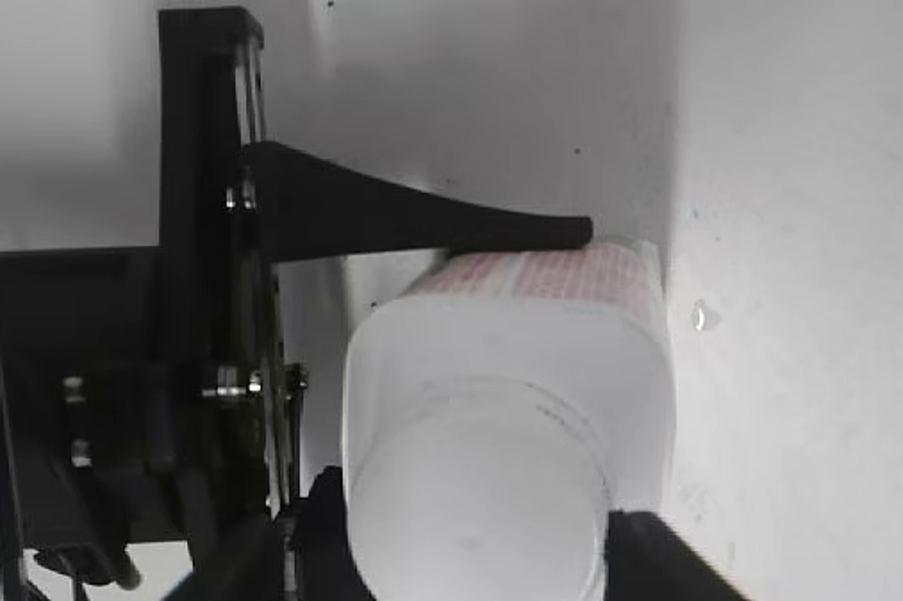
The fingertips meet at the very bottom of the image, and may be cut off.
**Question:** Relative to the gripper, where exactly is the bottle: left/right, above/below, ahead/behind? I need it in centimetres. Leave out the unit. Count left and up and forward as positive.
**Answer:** [-1.0, +2.1, +1.5]

